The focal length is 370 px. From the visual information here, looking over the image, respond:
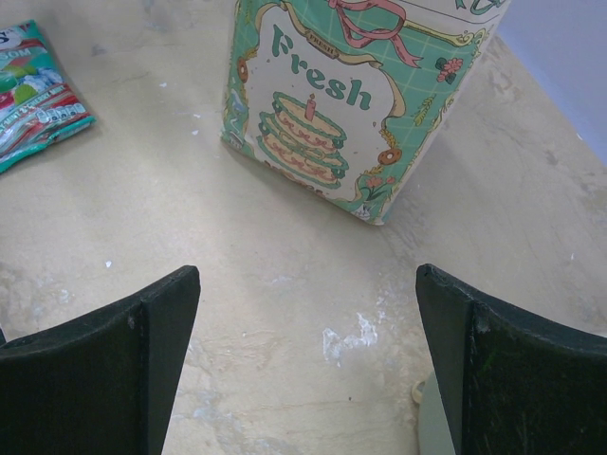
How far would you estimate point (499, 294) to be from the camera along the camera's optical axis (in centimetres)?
41.5

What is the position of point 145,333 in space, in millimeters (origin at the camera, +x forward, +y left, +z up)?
(101, 45, -28)

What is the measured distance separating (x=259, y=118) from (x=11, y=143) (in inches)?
9.30

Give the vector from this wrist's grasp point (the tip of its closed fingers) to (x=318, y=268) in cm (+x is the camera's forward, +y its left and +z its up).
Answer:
(23.7, -1.0, -2.2)

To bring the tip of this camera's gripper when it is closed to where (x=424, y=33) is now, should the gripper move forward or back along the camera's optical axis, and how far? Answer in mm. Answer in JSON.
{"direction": "forward", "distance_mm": 57}

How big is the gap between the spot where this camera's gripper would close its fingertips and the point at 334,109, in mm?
164

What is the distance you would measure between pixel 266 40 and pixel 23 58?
282 millimetres

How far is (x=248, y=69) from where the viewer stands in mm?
304

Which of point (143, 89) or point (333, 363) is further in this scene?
point (143, 89)

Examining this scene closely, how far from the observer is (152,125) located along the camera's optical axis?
405mm

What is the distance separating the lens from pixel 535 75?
540mm

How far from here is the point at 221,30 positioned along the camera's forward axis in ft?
1.517

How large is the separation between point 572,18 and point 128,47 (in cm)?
56.2

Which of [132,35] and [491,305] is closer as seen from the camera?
[491,305]

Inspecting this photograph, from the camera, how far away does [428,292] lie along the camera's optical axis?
0.135 m

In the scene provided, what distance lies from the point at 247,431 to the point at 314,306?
0.418 feet

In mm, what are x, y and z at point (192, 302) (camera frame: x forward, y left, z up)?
(141, 45, -27)

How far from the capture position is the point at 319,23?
0.226 meters

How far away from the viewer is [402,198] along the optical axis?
0.433m

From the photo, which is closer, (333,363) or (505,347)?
(505,347)

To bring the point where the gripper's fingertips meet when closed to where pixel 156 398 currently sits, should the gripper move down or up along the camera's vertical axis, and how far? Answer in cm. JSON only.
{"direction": "down", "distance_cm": 3.3}

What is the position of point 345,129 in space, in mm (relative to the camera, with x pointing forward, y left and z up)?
(284, -27, 79)

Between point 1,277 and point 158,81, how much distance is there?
0.839ft

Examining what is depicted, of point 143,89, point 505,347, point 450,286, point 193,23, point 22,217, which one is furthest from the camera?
point 193,23

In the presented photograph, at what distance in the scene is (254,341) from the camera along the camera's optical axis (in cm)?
35.3

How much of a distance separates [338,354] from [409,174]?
18.4cm

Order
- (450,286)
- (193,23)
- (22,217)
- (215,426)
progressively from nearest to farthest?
(450,286), (215,426), (22,217), (193,23)
